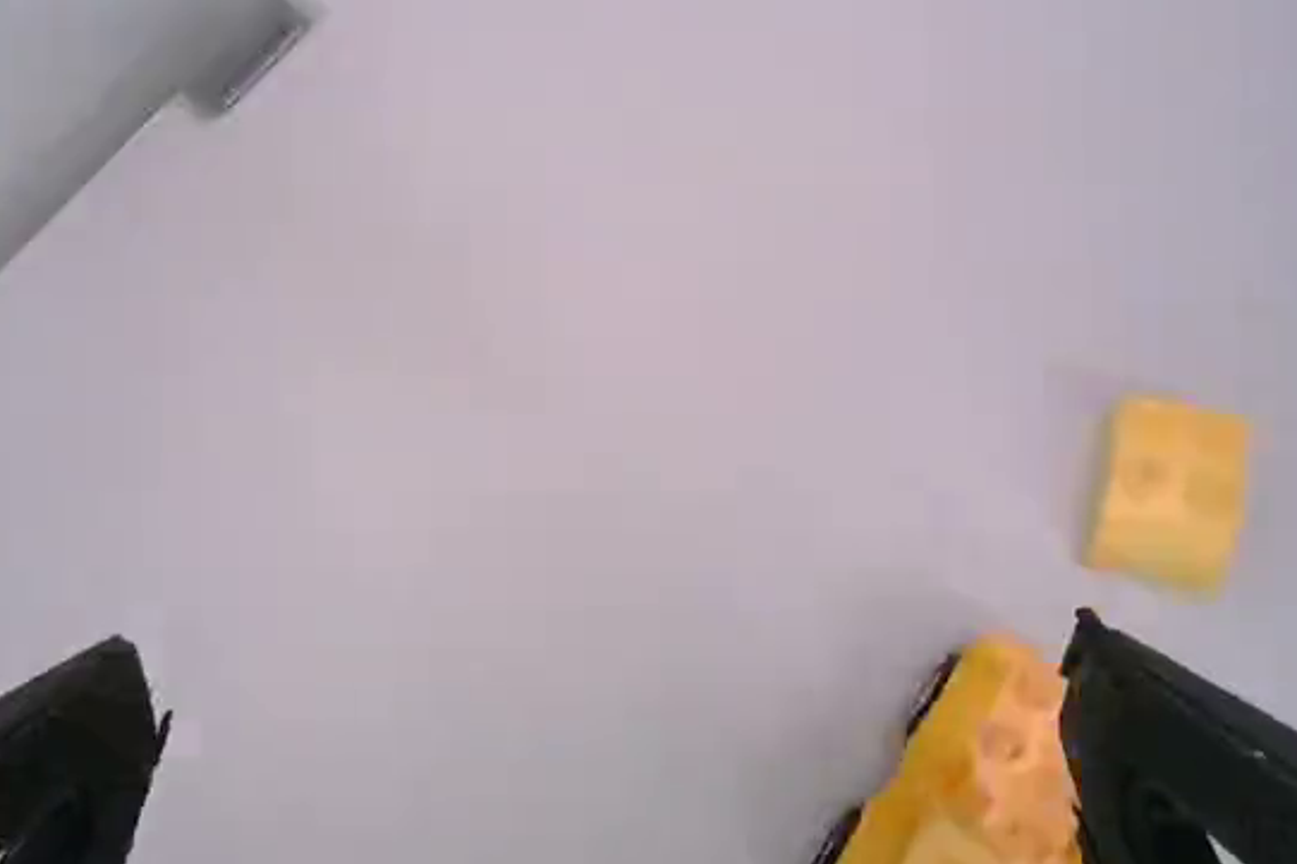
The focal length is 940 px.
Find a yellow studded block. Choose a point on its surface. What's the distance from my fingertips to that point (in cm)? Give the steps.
Where the fingertips would meet: at (609, 685), depth ≈ 9.5 cm
Yellow studded block: at (1171, 506), depth ≈ 24.9 cm
Ahead = object depth − fingertip depth = 24.9 − 9.5 = 15.4 cm
Right of the fingertips ≈ 15.2 cm
Down from the fingertips ≈ 0.8 cm
Distance = √(ahead² + right² + down²) = √(15.4² + 15.2² + 0.8²) = 21.7 cm
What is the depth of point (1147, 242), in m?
0.30
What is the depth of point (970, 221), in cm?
31.1
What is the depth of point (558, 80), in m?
0.37
